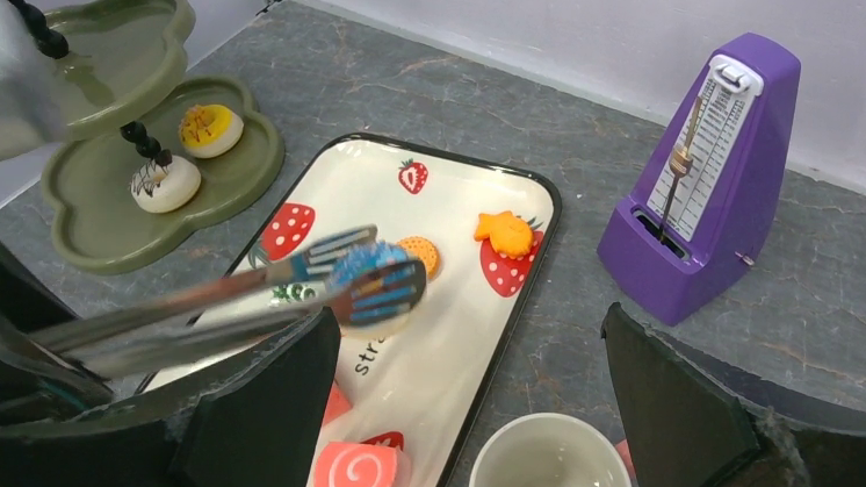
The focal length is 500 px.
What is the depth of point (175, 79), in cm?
43.2
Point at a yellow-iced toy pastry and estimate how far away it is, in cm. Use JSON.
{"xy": [209, 123], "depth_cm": 54.9}
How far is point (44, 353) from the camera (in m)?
0.189
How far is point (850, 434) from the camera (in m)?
0.054
